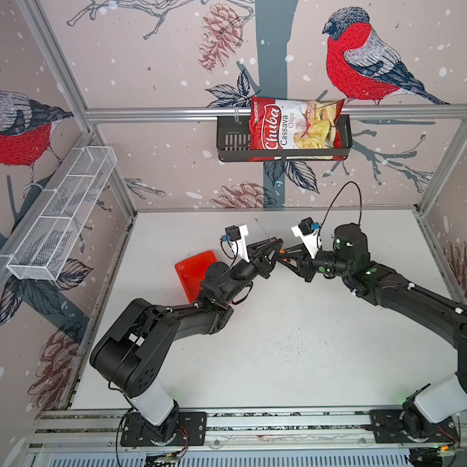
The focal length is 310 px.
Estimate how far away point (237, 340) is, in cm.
89.3
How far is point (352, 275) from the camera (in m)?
0.669
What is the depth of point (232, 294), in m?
0.731
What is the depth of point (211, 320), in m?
0.653
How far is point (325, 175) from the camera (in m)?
1.175
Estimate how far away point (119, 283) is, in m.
1.037
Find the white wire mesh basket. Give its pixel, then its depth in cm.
(69, 206), 81.5 cm
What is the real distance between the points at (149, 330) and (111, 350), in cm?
6.5
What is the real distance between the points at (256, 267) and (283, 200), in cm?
56.5
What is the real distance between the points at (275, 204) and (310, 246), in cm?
57.0
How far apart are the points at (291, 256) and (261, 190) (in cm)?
52.8
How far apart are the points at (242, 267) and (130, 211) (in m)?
0.719
